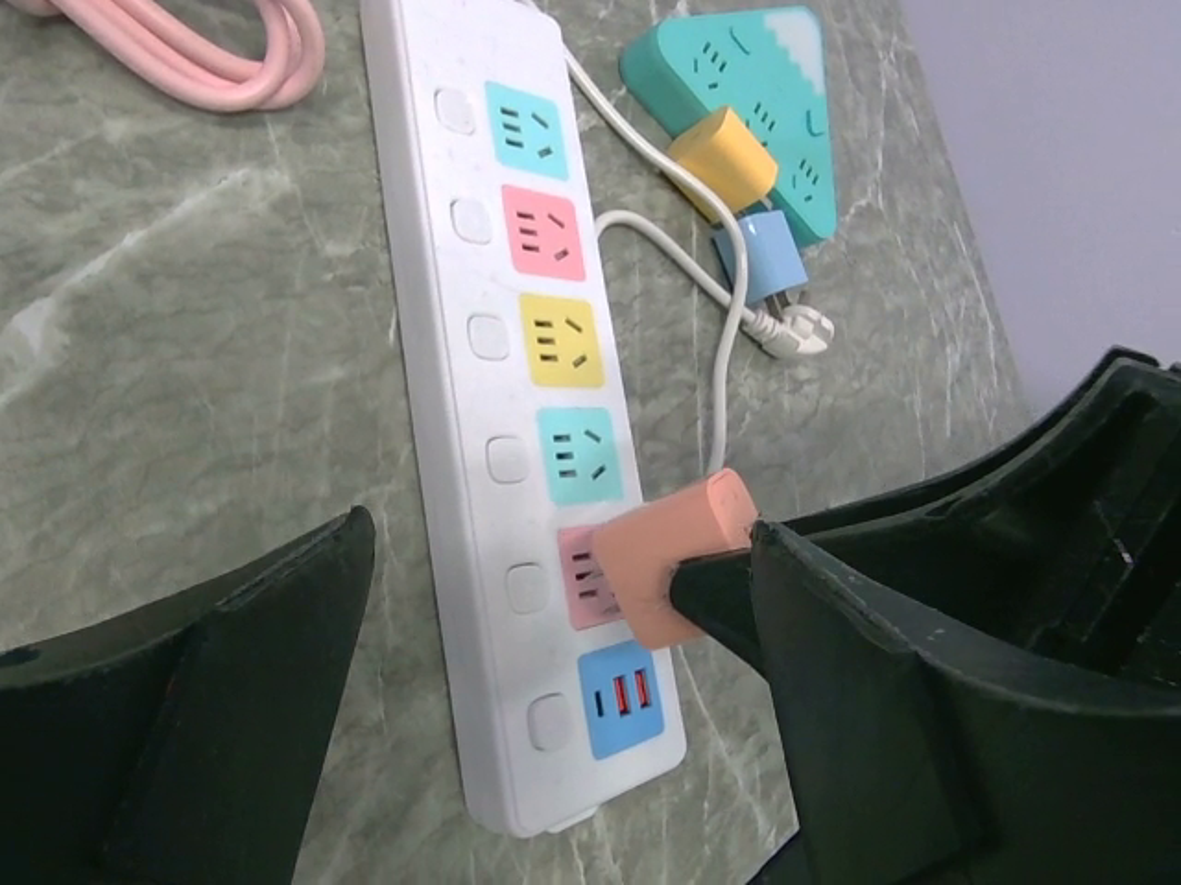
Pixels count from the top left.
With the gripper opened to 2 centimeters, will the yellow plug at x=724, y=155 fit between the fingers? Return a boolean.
False
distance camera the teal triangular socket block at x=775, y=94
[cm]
38.9 centimeters
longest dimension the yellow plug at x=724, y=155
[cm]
4.8 centimeters
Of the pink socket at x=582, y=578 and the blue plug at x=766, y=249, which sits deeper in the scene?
The blue plug
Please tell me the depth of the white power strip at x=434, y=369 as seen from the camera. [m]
0.232 meters
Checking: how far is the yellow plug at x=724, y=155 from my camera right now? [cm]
34.8 centimeters
